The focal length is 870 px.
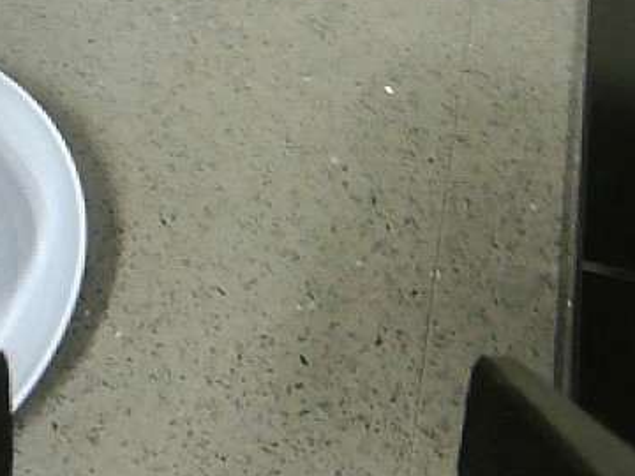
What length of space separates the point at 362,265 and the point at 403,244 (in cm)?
2.1

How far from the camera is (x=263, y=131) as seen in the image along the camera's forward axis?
0.404 meters

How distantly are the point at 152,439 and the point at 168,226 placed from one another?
0.303 feet

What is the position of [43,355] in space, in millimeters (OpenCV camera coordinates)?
(-99, 42, 310)

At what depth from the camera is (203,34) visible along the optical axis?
429 mm

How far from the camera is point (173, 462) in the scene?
32.5cm

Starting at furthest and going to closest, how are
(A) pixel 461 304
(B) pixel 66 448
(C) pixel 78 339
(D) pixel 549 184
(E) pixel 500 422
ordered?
(D) pixel 549 184
(A) pixel 461 304
(C) pixel 78 339
(B) pixel 66 448
(E) pixel 500 422

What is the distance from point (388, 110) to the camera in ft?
1.379

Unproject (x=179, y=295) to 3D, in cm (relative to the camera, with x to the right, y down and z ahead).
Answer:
(-5.7, 2.4, 35.8)

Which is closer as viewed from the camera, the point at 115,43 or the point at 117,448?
the point at 117,448

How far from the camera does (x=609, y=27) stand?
1.525 feet

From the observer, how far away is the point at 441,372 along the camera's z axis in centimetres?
35.8

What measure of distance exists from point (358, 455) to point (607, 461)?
0.822 ft

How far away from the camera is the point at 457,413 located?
35.1cm

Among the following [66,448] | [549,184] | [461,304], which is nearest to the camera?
[66,448]

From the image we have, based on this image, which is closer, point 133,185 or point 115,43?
point 133,185

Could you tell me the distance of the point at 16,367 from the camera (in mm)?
316

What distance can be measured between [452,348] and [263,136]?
0.417 ft

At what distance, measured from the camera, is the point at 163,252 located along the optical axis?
36.6cm

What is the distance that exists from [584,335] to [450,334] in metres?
0.056

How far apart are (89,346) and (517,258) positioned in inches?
7.35

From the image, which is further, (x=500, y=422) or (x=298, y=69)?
(x=298, y=69)

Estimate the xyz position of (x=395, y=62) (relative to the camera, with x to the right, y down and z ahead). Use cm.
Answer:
(3.9, -8.8, 43.6)
